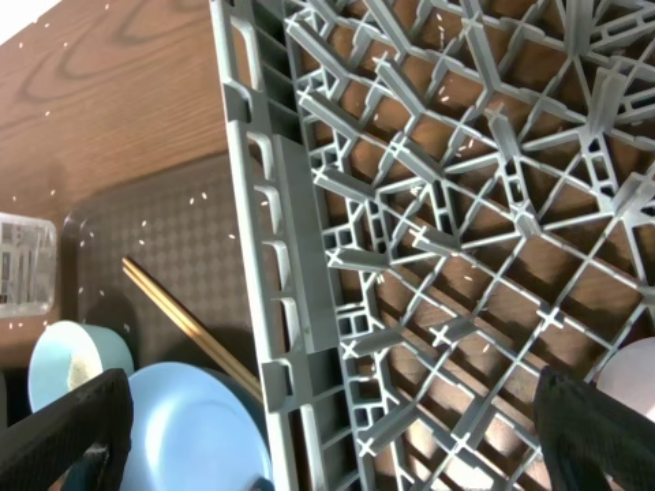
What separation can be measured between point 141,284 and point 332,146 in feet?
0.825

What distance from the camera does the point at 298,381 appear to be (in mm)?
287

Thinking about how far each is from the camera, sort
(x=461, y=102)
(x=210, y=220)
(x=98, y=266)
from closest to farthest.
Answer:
(x=461, y=102) < (x=210, y=220) < (x=98, y=266)

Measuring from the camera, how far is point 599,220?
0.267m

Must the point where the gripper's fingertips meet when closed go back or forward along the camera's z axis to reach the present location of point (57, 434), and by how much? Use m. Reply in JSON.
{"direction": "back", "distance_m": 0.024}

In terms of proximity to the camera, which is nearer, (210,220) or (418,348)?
(418,348)

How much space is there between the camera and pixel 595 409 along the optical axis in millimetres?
74

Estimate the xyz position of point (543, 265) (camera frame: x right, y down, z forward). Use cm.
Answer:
(14.1, 1.3, 28.4)

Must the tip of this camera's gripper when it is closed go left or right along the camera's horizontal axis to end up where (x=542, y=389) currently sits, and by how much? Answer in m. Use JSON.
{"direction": "right", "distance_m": 0.043}

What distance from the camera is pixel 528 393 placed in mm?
284

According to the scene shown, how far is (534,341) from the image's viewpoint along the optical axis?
11.02 inches

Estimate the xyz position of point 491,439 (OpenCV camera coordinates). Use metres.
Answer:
(0.110, 0.130, 0.293)

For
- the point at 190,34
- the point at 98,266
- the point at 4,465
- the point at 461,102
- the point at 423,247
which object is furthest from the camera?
the point at 98,266

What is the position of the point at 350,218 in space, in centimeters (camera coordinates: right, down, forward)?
(1.8, -2.0, 34.1)

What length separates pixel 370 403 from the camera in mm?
321

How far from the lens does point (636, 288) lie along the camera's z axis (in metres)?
0.252

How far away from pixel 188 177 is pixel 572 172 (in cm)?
33.9

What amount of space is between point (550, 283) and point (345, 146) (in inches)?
7.00

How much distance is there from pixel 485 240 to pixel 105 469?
10.28 inches

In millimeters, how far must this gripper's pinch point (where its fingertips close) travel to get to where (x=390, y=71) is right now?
217

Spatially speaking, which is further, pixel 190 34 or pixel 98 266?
pixel 98 266

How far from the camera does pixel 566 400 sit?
0.265 feet

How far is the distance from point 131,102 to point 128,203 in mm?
117

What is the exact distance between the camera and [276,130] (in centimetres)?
34.3

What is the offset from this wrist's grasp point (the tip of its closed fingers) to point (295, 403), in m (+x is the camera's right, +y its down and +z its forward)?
(-0.022, 0.065, 0.184)

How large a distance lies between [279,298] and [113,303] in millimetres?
278

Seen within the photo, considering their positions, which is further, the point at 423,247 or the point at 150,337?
the point at 150,337
